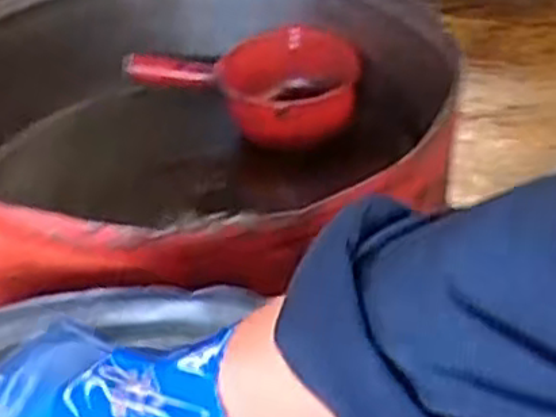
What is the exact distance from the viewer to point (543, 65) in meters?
1.430

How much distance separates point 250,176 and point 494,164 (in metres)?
0.395

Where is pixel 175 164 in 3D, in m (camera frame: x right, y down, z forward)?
(-0.133, -0.057, 1.095)

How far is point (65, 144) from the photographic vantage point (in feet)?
3.473

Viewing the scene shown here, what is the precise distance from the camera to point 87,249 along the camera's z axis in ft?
2.206

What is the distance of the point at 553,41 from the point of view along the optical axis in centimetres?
145.9

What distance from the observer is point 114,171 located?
1079 millimetres

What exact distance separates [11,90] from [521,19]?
922 mm

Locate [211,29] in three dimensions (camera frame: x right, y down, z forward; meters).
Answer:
(-0.088, -0.241, 1.135)

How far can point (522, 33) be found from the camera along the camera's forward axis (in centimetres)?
148.1

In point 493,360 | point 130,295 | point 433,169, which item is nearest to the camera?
point 493,360

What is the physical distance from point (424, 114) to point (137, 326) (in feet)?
1.940

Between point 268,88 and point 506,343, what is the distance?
86.8cm

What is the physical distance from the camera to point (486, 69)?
1423 millimetres

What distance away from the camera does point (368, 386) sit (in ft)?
1.073

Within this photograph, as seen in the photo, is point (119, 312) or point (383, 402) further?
point (119, 312)

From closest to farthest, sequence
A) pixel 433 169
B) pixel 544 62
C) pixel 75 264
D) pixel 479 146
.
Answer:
pixel 75 264 < pixel 433 169 < pixel 479 146 < pixel 544 62

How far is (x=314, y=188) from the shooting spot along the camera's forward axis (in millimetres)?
1068

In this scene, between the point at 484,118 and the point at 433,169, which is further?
the point at 484,118

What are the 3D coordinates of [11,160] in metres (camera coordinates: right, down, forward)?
(-0.318, -0.057, 1.027)

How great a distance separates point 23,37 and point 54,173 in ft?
0.550

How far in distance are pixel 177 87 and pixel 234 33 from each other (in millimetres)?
120
